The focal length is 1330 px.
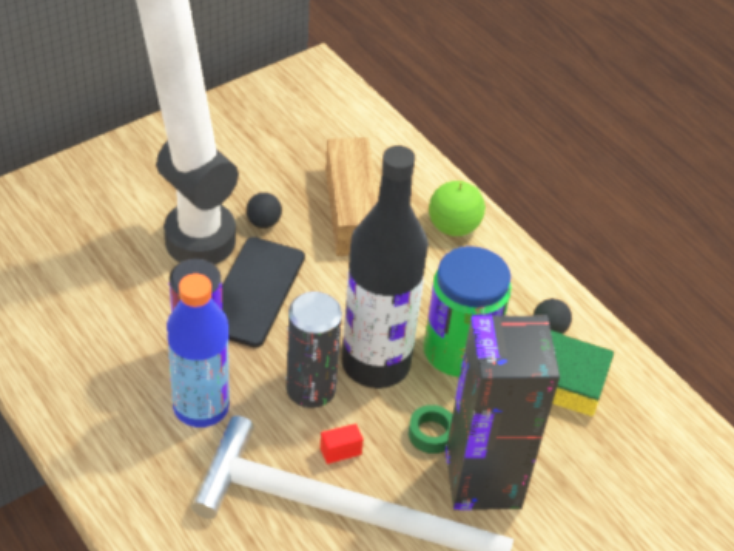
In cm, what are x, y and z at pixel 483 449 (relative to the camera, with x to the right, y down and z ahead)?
(10.8, 16.3, 125.2)

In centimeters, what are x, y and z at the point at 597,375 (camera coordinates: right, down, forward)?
(24.0, 10.5, 141.1)

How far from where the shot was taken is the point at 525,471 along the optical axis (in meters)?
1.28

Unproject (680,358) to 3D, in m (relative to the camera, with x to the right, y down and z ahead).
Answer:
(0.563, 0.150, 2.446)

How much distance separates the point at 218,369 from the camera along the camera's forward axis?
4.317 feet

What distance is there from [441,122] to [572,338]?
4.742ft

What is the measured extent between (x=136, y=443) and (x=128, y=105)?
55.2cm

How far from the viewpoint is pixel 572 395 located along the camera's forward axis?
1.40 meters

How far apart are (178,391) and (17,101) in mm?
489

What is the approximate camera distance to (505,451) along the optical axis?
1.26 metres

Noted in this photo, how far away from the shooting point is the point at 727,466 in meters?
1.39

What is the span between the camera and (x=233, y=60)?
5.909 ft

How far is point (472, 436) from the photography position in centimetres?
123.4

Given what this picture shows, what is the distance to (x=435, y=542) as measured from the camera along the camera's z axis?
1.29m

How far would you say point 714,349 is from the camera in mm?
2466
